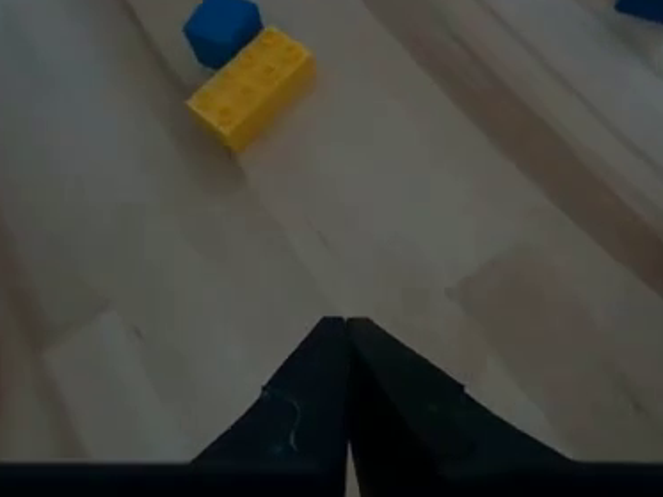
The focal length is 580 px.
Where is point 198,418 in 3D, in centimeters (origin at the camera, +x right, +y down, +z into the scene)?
(-6.1, 7.7, 26.0)

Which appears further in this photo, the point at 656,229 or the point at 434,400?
the point at 656,229

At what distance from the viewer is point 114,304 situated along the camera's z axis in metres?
0.282

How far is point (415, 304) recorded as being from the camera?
26.8 centimetres

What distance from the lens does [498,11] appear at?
1.042 ft

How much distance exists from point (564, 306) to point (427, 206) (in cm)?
7.6

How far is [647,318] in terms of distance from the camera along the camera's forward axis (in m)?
0.256

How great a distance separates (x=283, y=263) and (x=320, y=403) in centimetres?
21.2

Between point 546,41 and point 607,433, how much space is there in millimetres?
196

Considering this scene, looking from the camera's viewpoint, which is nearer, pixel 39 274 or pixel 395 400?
pixel 395 400

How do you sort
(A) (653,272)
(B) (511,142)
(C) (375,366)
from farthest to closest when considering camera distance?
(B) (511,142) → (A) (653,272) → (C) (375,366)

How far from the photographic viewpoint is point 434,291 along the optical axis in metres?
0.269

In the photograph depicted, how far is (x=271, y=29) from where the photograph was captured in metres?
0.301

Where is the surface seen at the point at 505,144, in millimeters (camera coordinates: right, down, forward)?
(85, -51, 290)

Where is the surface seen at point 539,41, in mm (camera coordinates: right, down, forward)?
(109, -109, 308)

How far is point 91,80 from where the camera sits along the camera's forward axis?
331mm

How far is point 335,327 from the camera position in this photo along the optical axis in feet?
0.329

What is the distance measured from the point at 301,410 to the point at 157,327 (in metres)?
0.223

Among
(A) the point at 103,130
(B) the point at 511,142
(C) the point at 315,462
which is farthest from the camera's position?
(A) the point at 103,130

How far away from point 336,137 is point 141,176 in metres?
0.107

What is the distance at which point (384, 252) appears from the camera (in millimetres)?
278

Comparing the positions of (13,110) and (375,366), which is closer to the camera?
(375,366)

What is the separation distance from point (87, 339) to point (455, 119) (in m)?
0.215
